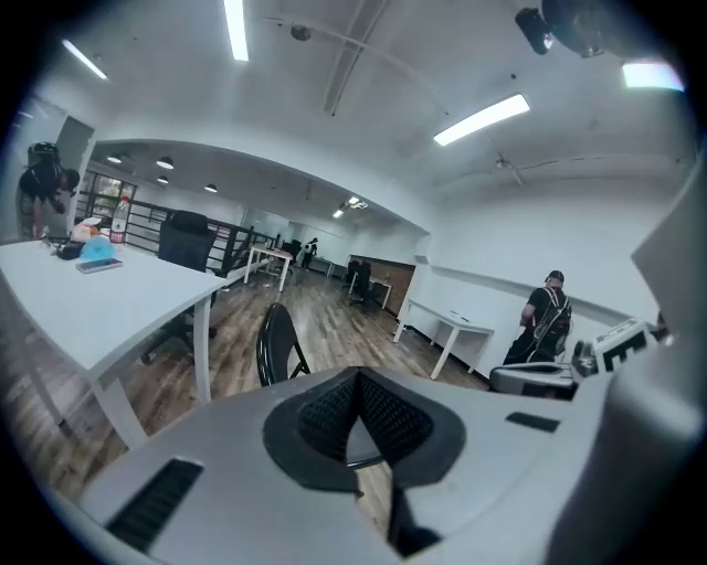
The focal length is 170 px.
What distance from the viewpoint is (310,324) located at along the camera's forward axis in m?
2.33

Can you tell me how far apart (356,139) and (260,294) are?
3392 mm

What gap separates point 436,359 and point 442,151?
3618 millimetres

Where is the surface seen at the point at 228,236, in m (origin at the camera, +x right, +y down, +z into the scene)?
(-2.171, -0.817, 2.387)

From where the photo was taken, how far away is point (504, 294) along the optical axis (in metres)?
2.11

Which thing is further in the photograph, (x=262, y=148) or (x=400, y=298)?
(x=400, y=298)

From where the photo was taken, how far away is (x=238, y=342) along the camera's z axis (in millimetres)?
1362

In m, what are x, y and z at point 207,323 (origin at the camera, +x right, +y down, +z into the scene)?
(-0.656, 0.174, 0.586)

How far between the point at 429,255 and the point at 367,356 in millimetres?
2592

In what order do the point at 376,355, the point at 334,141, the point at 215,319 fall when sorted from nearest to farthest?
the point at 215,319
the point at 376,355
the point at 334,141

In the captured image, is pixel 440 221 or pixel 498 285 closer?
pixel 498 285

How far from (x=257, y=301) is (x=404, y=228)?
4282mm

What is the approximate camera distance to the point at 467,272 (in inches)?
106.04

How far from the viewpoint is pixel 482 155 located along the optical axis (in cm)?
195.1

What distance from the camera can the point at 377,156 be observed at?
9.083 feet

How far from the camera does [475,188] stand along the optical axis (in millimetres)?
2735

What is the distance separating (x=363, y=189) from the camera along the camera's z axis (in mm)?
2821

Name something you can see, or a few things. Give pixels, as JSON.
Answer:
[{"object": "person", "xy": [547, 320]}]
